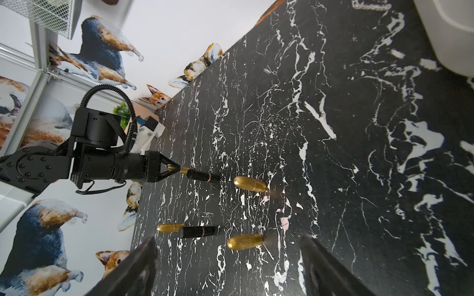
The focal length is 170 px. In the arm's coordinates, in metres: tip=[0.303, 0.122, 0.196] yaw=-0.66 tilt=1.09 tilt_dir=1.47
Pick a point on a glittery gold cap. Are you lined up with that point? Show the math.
Glittery gold cap: at (165, 227)
Spot straight below the gripper: (332, 233)
Error right in the image ≈ -0.344 m
Error up in the image ≈ -0.001 m
Image right, in the arm's axes = (cos(yaw), sin(yaw)) = (cos(-0.66), sin(-0.66)) = (0.790, -0.613)
Image up, in the arm's axes = (-sin(yaw), cos(yaw)) = (0.613, 0.790)
Move = error right × image right + error up × image up = -0.344 × (0.790, -0.613) + (-0.001) × (0.613, 0.790) = (-0.272, 0.210) m
New position = tip + move = (0.303, 0.122) + (-0.272, 0.210) = (0.031, 0.332) m
Distance to move = √((-0.272)² + 0.210²) = 0.344 m
Lined up (within 0.02 m)? 0.344 ≥ 0.02, so no
